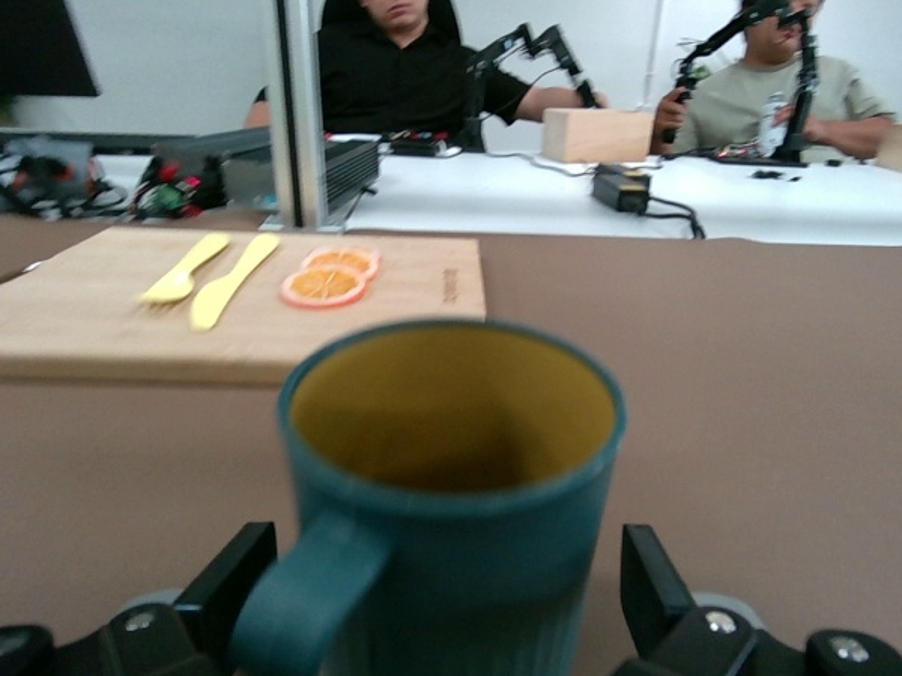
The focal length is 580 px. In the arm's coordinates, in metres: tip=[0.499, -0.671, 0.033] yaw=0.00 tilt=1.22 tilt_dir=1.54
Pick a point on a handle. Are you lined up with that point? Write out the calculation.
Handle: at (298, 604)
Where the gripper would land if lowered vertically: (446, 648)
Gap right in the image ≈ -0.024 m
Gap up in the image ≈ -0.054 m, after correcting for the viewing angle (in raw pixels, the point is above the landing spot)
Image right, in the arm's axes = (cos(yaw), sin(yaw)) = (cos(0.00), sin(0.00)) = (1.000, 0.000)
Image up, in the arm's axes = (-sin(yaw), cos(yaw)) = (0.000, 1.000)
Move = gap right · image right + gap up · image up = -0.024 · (1.000, 0.000) + (-0.054) · (0.000, 1.000) = (-0.024, -0.054) m
Target = tip + move = (0.499, -0.671) + (-0.024, -0.054) = (0.475, -0.725) m
Distance to move = √((-0.024)² + (-0.054)²) = 0.059 m
Lined up (within 0.02 m)? 0.059 ≥ 0.02, so no
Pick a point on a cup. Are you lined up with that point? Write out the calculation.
Cup: at (453, 443)
Where the gripper would land if lowered vertically: (446, 648)
Gap right in the image ≈ -0.001 m
Gap up in the image ≈ 0.025 m
Image right, in the arm's axes = (cos(yaw), sin(yaw)) = (cos(0.00), sin(0.00)) = (1.000, 0.000)
Image up, in the arm's axes = (-sin(yaw), cos(yaw)) = (0.000, 1.000)
Move = gap right · image right + gap up · image up = -0.001 · (1.000, 0.000) + 0.025 · (0.000, 1.000) = (-0.001, 0.025) m
Target = tip + move = (0.499, -0.671) + (-0.001, 0.025) = (0.498, -0.646) m
Distance to move = √((-0.001)² + 0.025²) = 0.025 m
Lined up (within 0.02 m)? 0.025 ≥ 0.02, so no
